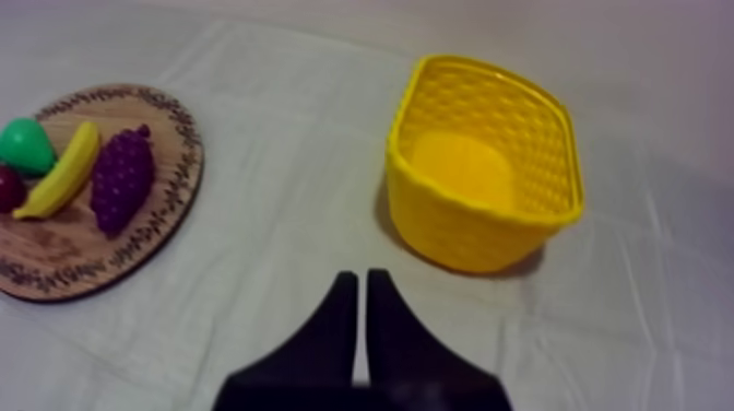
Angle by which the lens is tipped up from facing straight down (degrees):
39
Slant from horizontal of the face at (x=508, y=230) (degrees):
86
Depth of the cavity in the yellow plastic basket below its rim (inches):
4.2
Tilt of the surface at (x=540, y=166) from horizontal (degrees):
74
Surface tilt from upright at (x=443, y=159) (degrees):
86
